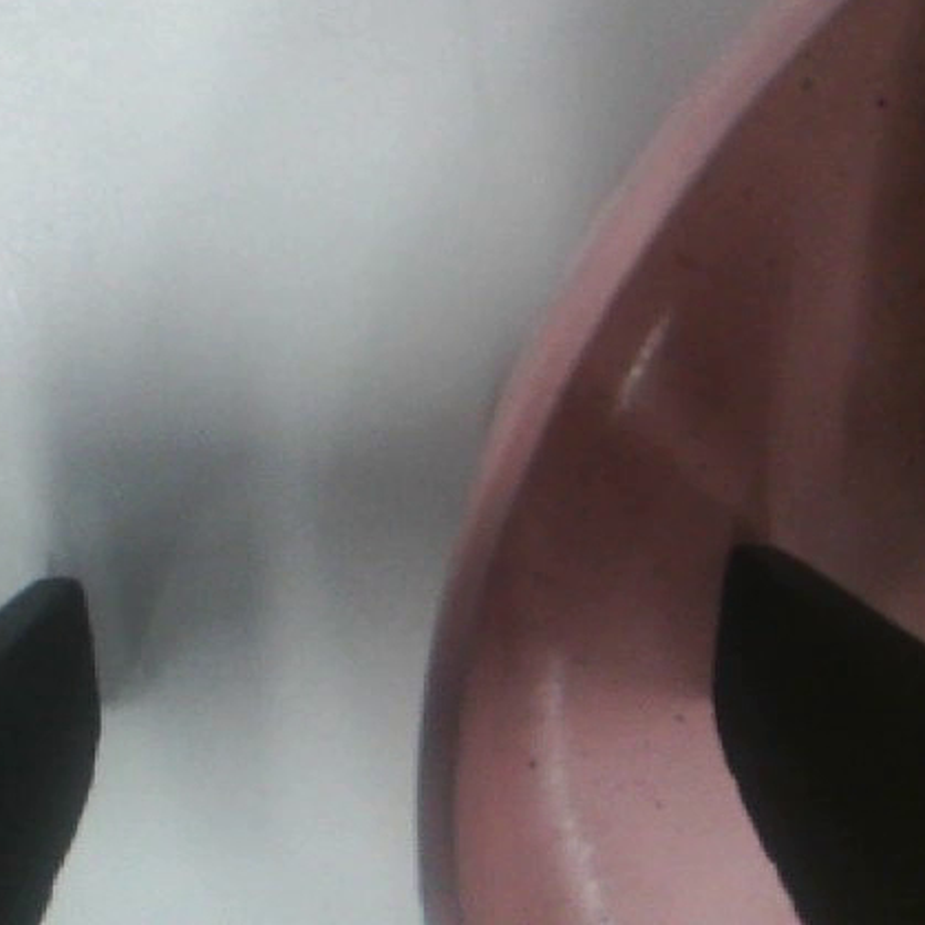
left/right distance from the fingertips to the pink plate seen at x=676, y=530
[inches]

Right by 1.0 in.

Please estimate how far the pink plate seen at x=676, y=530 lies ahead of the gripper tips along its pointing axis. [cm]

Roughly 0.8 cm.

